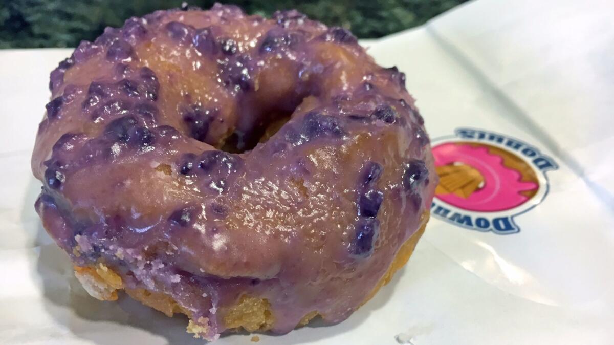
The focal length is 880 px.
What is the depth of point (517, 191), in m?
0.256
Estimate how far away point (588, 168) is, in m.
0.263
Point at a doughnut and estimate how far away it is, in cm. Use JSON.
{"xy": [231, 169], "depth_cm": 18.8}
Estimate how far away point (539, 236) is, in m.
0.239
